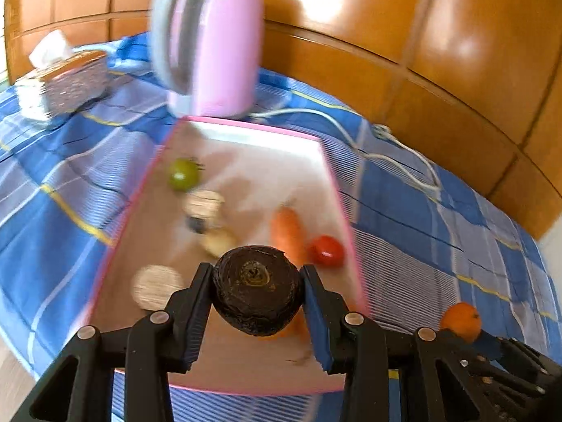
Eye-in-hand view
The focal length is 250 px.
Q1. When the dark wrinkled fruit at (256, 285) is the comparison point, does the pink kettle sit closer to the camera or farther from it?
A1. Farther.

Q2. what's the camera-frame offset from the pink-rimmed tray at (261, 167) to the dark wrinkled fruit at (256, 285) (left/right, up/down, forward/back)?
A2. 6 mm to the left, 78 mm down, 196 mm back.

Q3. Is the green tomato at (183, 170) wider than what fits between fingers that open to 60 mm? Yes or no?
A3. No.

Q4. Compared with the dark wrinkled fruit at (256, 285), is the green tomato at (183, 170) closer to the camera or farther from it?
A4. Farther.

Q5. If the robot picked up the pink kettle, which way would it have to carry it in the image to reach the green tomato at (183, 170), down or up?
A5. Down.

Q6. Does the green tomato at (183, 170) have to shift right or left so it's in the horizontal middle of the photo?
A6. Right.

